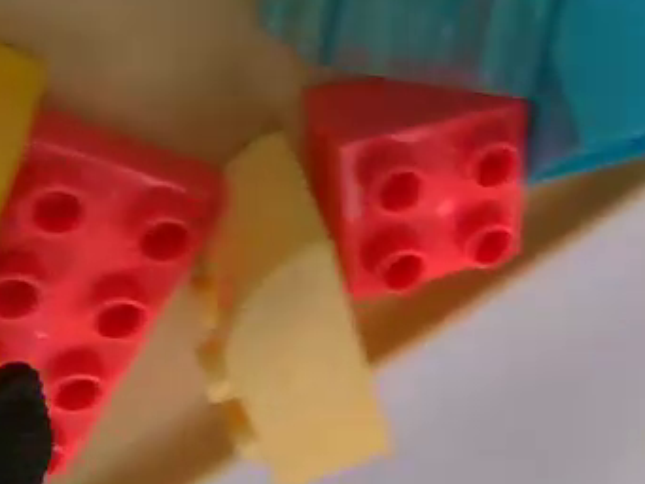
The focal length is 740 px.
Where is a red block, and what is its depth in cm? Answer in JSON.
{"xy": [422, 186], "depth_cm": 11.8}
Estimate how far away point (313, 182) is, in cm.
12.9
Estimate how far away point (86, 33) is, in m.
0.109
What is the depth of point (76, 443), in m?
0.132
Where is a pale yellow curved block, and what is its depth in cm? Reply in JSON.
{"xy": [299, 354], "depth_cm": 11.4}
